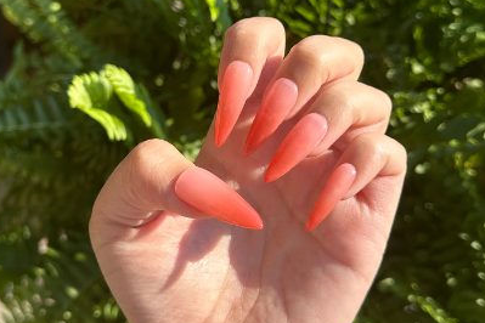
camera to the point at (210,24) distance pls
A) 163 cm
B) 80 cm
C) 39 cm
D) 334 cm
C
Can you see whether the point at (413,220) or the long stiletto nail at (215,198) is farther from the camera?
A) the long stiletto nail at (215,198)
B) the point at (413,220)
B
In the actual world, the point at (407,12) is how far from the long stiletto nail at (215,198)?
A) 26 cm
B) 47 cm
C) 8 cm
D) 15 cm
D
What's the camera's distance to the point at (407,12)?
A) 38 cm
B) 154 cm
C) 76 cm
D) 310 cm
A
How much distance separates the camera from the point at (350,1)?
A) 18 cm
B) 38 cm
B
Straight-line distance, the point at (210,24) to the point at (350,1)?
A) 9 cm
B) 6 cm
B
